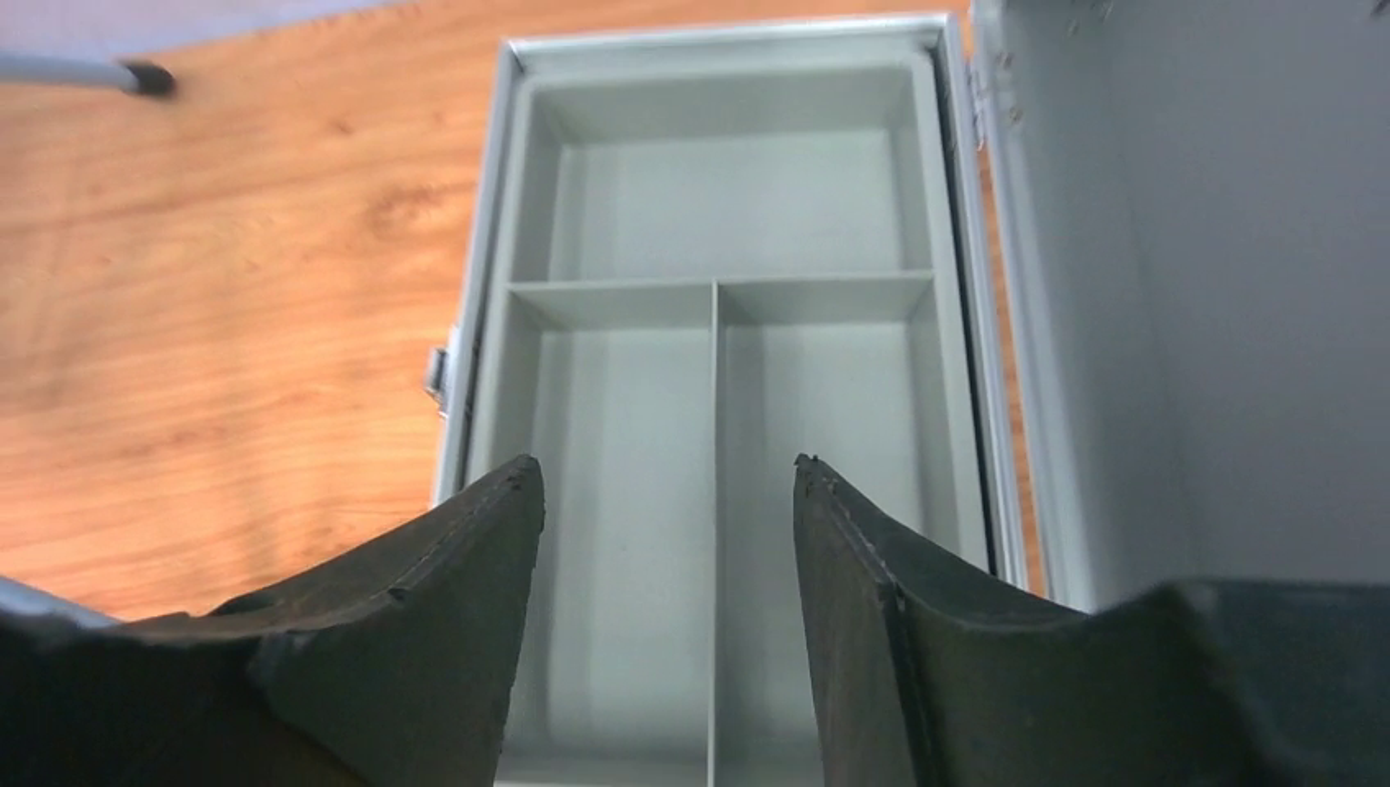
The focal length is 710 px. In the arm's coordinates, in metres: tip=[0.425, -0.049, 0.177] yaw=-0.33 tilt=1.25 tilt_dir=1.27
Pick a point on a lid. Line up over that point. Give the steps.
Lid: at (1189, 113)
Where the gripper would land: (697, 536)
Offset right in the picture ≈ 0.132 m
Offset up in the picture ≈ 0.091 m
Picture right, in the arm's axes = (cos(yaw), sin(yaw)) = (cos(-0.33), sin(-0.33)) = (0.946, -0.324)
Picture up, in the arm's axes = (-sin(yaw), cos(yaw)) = (0.324, 0.946)
Move = offset right × picture right + offset up × picture up = 0.132 × (0.946, -0.324) + 0.091 × (0.324, 0.946) = (0.154, 0.043) m
New position = tip + move = (0.425, -0.049) + (0.154, 0.043) = (0.579, -0.006) m
Distance to move = √(0.154² + 0.043²) = 0.160 m
Lined up before the move (within 0.02 m)? 0.160 ≥ 0.02, so no
